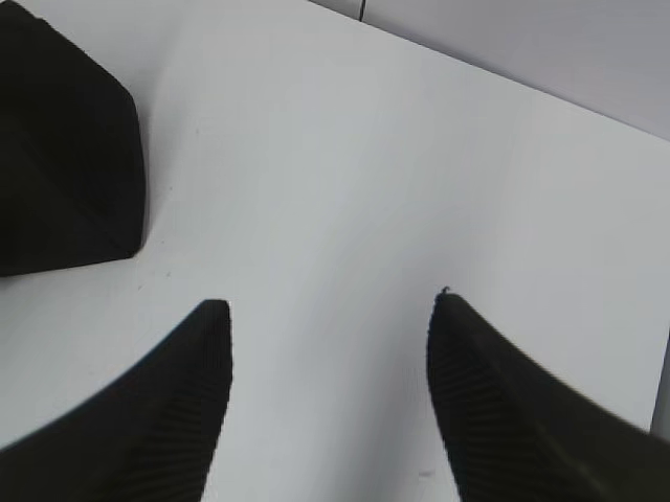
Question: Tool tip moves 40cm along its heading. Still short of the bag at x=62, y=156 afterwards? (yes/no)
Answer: no

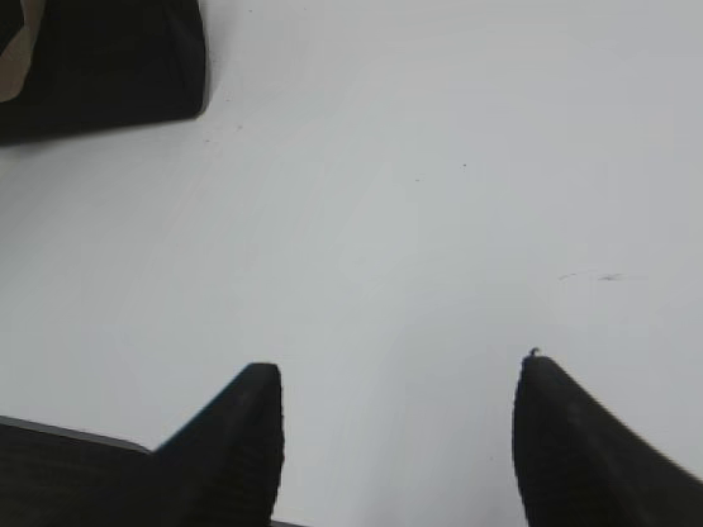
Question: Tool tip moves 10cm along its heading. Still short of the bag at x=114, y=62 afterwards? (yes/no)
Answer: yes

